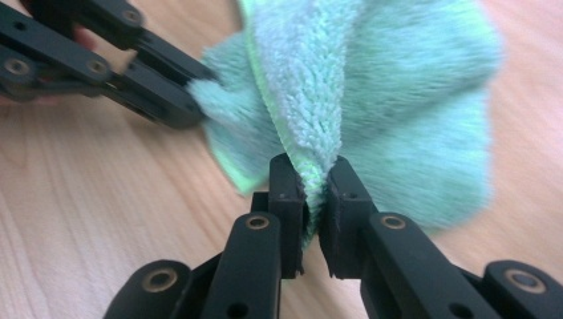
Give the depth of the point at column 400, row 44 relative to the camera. 13.2 cm
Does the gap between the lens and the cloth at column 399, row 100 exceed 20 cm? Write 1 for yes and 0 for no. 0
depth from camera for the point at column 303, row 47 10.0 cm
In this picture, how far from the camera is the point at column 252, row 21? 12.4 cm
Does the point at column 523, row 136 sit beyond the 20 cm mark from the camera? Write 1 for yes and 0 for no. 0
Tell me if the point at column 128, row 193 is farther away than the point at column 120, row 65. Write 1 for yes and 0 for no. 0
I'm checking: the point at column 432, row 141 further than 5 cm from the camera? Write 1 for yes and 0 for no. 1
